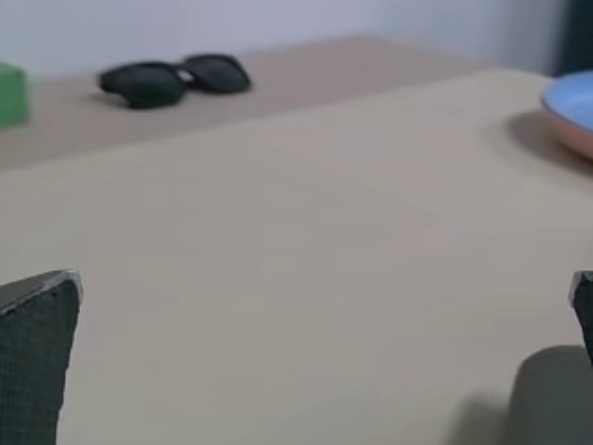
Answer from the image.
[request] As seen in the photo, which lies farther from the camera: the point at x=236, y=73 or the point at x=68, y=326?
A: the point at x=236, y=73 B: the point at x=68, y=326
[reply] A: the point at x=236, y=73
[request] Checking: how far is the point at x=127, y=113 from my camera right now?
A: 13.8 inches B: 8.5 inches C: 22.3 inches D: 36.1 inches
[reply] C: 22.3 inches
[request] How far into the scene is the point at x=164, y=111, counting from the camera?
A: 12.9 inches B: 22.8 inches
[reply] B: 22.8 inches
